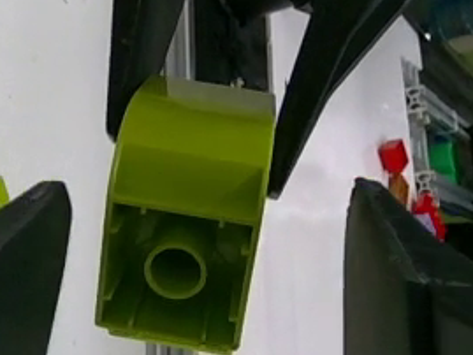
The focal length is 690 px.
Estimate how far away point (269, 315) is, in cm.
54.4
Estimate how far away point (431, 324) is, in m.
0.080
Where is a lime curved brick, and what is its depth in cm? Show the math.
Pixel: (189, 188)
Endpoints: (162, 342), (205, 86)
Size in pixels = √((205 − 162)² + (342 − 86)²) = 260 px
Actual size ≈ 5.8 cm
Distance from the camera = focal length × actual size / size in pixels = 690 × 5.8 / 260 = 15.4 cm
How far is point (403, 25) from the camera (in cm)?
99.0
